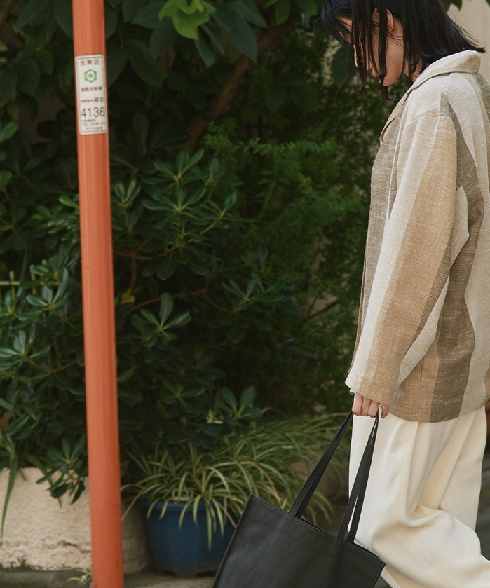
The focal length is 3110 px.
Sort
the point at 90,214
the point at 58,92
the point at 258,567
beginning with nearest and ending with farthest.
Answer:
the point at 258,567 → the point at 90,214 → the point at 58,92

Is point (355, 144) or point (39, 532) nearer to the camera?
point (39, 532)

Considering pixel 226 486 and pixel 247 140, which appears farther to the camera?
pixel 247 140

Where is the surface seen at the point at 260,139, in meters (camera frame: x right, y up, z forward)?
(0.06, 0.65, 13.04)

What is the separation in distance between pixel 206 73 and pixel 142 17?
1661 mm

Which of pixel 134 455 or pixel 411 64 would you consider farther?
pixel 134 455

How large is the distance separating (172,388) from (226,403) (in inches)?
12.7

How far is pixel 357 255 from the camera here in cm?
1286

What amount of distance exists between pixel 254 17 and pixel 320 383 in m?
2.18

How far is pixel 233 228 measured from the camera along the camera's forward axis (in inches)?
453

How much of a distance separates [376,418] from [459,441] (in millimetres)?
317

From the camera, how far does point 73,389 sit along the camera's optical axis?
1067 cm

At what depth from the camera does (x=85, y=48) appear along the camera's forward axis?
1010 cm

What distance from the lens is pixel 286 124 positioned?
13.0m

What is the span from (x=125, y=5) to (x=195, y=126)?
5.16ft

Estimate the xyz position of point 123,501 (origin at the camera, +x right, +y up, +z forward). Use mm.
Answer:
(-434, -739, 11107)

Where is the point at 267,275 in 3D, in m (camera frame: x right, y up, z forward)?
(0.08, 0.07, 11.68)

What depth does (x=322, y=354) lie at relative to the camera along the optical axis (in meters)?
12.5

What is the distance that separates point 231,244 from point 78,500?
1.26 meters

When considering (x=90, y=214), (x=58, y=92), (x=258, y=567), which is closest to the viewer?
(x=258, y=567)

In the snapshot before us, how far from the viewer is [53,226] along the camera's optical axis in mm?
10862

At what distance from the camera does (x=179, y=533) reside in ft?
35.3

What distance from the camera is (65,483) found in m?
10.7
